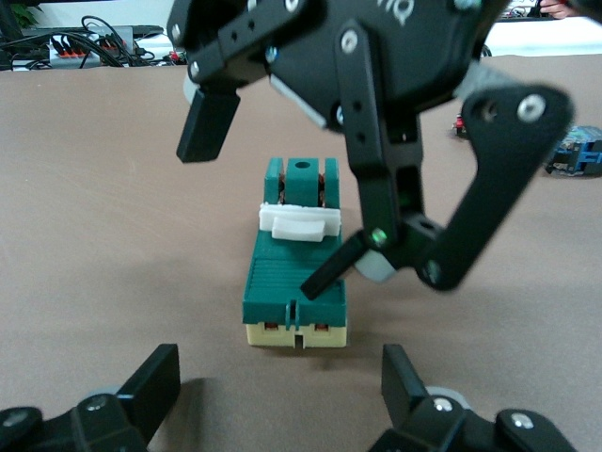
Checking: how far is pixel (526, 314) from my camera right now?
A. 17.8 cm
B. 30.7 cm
A
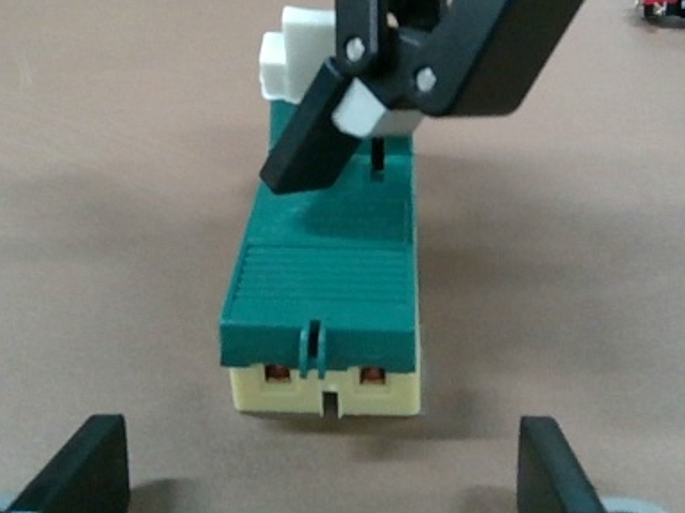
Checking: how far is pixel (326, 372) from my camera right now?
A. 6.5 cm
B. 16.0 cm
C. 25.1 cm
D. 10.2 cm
B
